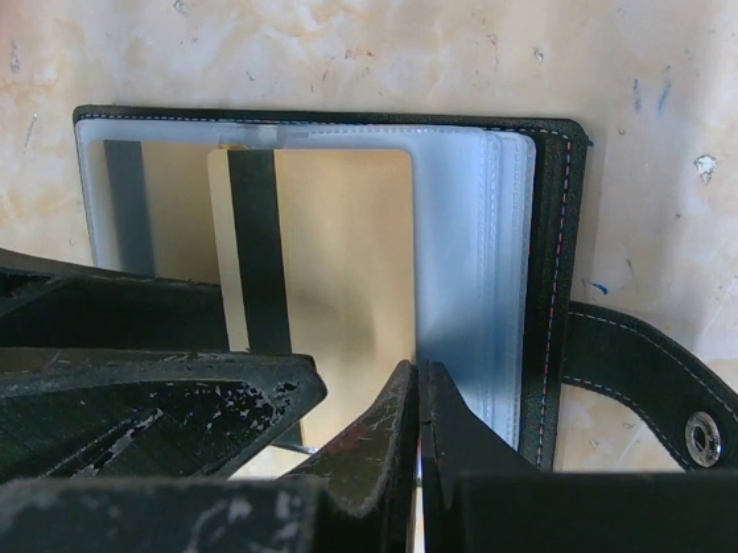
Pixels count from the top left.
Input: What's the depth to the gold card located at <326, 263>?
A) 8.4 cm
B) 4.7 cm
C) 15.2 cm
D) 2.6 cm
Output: C) 15.2 cm
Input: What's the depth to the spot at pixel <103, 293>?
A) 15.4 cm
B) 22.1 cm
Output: A) 15.4 cm
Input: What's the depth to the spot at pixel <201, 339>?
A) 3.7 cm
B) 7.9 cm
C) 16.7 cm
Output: C) 16.7 cm
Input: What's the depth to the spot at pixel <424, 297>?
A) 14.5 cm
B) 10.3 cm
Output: A) 14.5 cm
